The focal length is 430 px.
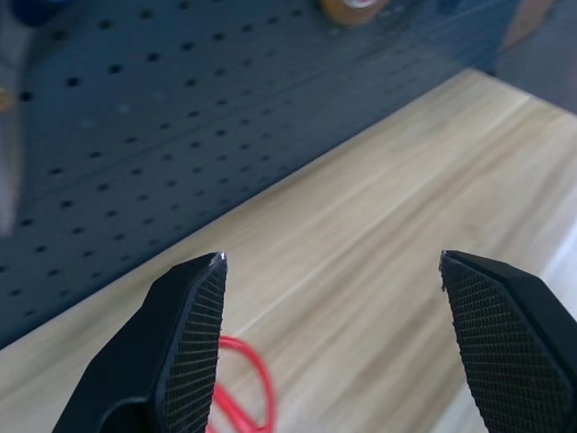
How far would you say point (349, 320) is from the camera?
32.0 cm

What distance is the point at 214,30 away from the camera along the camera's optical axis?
0.254 metres

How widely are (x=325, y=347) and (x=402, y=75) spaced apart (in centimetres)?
31.2

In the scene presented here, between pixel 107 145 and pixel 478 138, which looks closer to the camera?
pixel 107 145

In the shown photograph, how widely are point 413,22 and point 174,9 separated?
270 mm

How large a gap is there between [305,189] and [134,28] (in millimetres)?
224

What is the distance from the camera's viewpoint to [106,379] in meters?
0.063

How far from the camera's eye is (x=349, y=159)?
0.447 meters

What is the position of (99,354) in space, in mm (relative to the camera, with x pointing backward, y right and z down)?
(-67, -29, 22)

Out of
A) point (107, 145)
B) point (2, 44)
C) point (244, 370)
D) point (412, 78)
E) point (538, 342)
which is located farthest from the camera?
point (412, 78)

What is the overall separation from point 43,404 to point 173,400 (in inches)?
10.33

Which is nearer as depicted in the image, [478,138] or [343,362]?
[343,362]

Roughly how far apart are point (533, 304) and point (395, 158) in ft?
1.303

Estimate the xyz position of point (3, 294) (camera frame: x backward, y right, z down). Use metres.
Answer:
(-0.267, -0.175, 0.048)

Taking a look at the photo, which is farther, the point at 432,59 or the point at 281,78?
the point at 432,59

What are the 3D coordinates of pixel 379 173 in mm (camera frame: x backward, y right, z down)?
(-436, 92, -44)

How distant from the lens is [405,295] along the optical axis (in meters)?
0.338

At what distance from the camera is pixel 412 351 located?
30.7 cm

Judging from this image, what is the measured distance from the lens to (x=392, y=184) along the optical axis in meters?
0.426

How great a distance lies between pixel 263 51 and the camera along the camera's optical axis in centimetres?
29.4

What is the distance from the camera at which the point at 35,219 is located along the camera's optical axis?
24.7 cm

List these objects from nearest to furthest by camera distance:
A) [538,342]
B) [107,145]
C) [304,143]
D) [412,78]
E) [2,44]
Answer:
1. [538,342]
2. [2,44]
3. [107,145]
4. [304,143]
5. [412,78]
